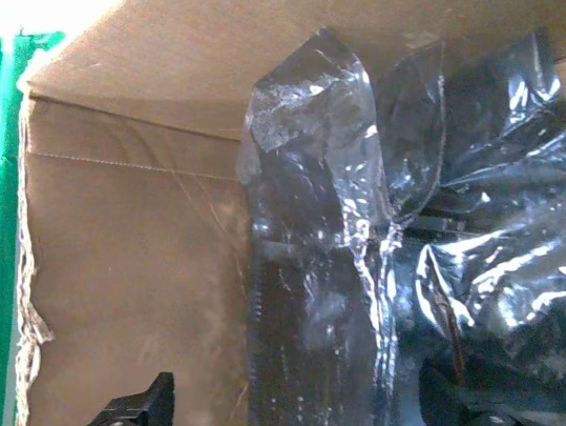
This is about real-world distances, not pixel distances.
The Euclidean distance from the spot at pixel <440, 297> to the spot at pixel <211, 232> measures 13.6 centimeters.
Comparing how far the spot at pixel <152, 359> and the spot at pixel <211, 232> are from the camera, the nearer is the spot at pixel <152, 359>.
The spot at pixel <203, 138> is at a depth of 25.9 centimeters.
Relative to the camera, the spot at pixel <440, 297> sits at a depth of 18.8 centimeters.
